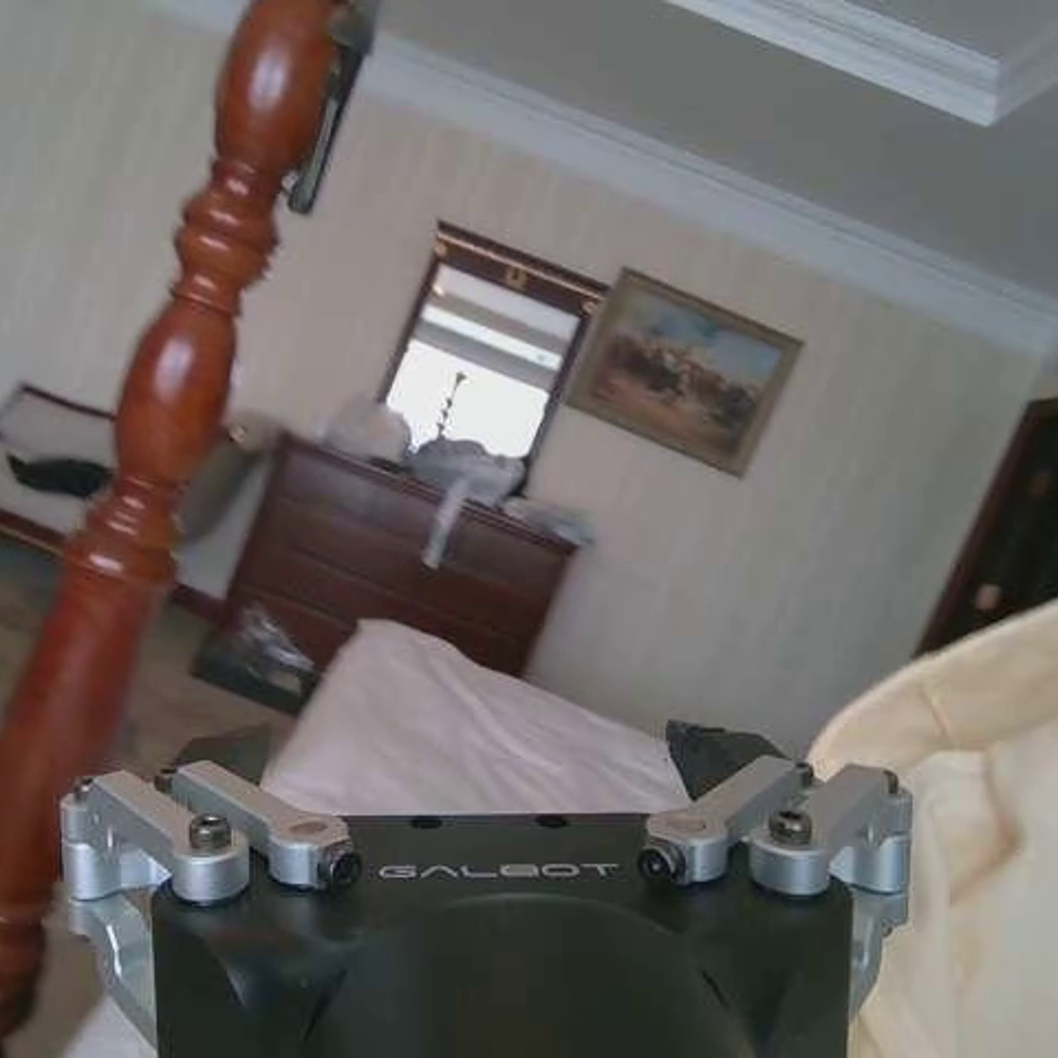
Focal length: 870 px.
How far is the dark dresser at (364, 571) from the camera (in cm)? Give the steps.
True span ≈ 112.9 cm
Opposite edges: (252, 532), (539, 632)
Span in pixels = √((539 - 252)² + (632 - 532)²) = 304 px
Depth = focal length · true span / span in pixels = 870 · 112.9 / 304 = 323.1 cm
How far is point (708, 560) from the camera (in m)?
3.687
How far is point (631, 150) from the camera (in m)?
3.566
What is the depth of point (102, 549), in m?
0.638
